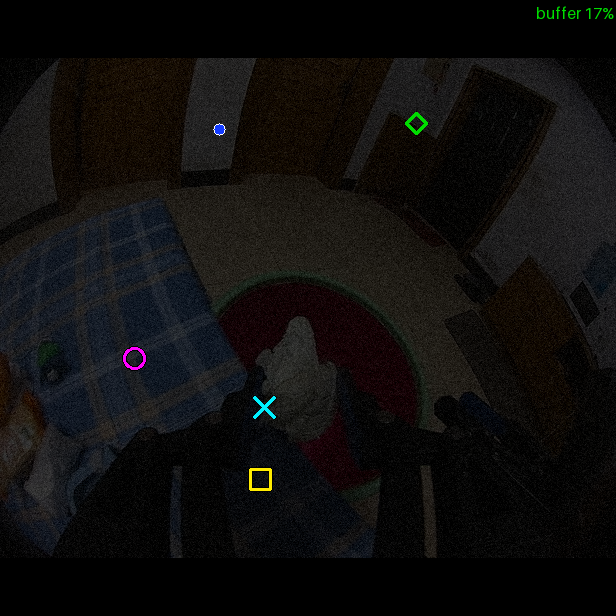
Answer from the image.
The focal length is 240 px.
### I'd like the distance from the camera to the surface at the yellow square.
0.120 meters

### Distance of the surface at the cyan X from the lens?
0.112 meters

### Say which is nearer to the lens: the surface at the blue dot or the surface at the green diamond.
the surface at the blue dot

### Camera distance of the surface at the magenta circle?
0.141 meters

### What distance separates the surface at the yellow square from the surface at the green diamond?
2.525 meters

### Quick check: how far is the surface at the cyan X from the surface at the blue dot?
1.653 meters

